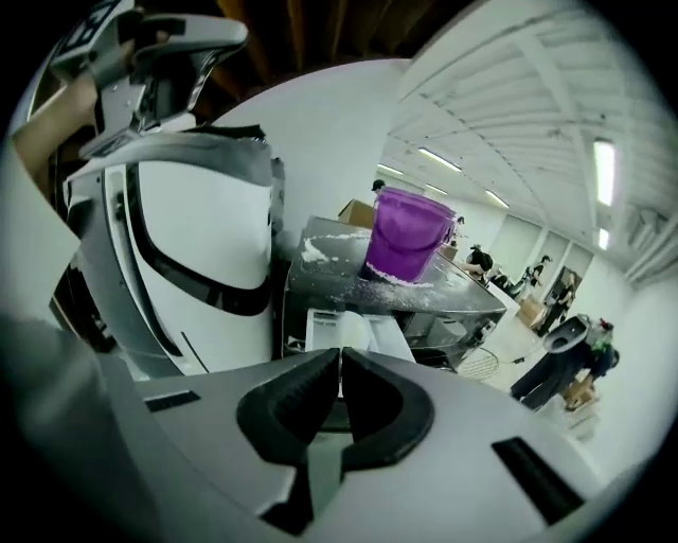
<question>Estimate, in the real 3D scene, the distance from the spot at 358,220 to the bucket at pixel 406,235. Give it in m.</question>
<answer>About 0.929 m.</answer>
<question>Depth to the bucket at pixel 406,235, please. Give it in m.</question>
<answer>About 0.271 m.</answer>
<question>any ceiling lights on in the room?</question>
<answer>Yes, several ceiling lights are lit.</answer>
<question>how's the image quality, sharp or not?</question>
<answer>A bit soft, with heavy fisheye distortion</answer>
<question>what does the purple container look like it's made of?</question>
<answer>Plastic</answer>
